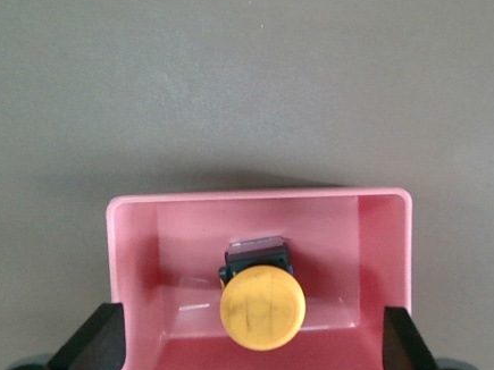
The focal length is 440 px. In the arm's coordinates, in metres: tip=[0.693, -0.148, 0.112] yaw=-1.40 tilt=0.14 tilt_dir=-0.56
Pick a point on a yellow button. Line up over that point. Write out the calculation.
Yellow button: pixel (261, 309)
Where the gripper would land: (255, 288)
Error right in the image ≈ 0.002 m
Error up in the image ≈ -0.010 m
Image right, in the arm's axes = (cos(yaw), sin(yaw)) = (cos(-1.40), sin(-1.40)) = (0.170, -0.985)
Image up, in the arm's axes = (-sin(yaw), cos(yaw)) = (0.985, 0.170)
Move = error right · image right + error up · image up = 0.002 · (0.170, -0.985) + (-0.010) · (0.985, 0.170) = (-0.010, -0.004) m
New position = tip + move = (0.693, -0.148) + (-0.010, -0.004) = (0.683, -0.152) m
Length of the move = √((-0.010)² + (-0.004)²) = 0.011 m
Lined up to begin with (within 0.02 m)? 0.011 < 0.02, so yes
